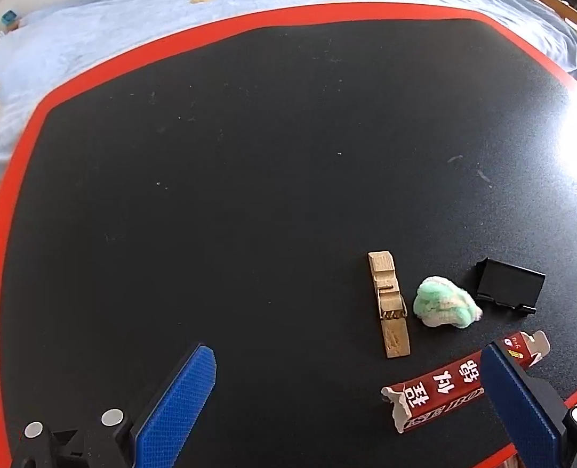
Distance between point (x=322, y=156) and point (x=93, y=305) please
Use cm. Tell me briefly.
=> 17.9 centimetres
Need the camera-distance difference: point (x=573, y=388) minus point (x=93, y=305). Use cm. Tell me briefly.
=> About -5.7 centimetres.
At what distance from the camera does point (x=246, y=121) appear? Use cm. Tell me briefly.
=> 24.6 centimetres from the camera.
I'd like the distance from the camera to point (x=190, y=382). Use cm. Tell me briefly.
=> Depth: 9.4 centimetres.
